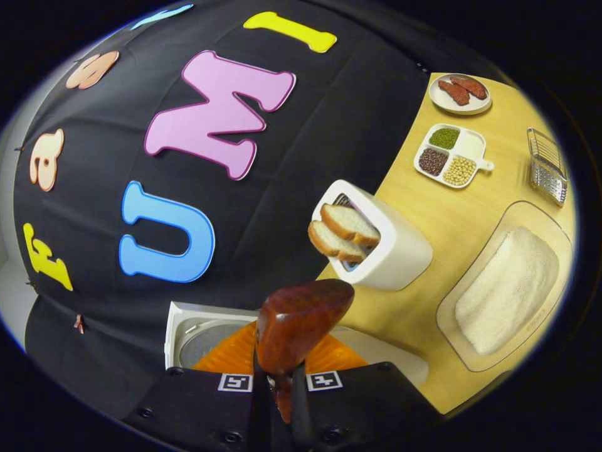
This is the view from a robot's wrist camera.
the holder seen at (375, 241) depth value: 0.29 m
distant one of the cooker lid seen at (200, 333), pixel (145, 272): Pixel (145, 272)
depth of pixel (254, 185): 0.50 m
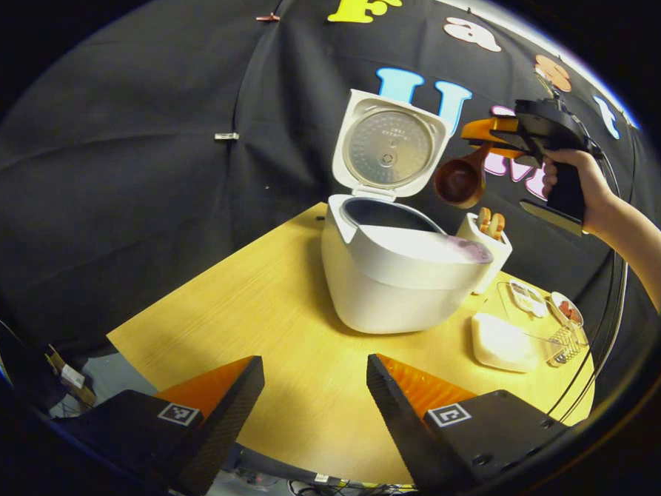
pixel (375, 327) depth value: 0.33 m
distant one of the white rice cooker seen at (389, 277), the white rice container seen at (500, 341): The white rice container
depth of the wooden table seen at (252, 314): 0.34 m
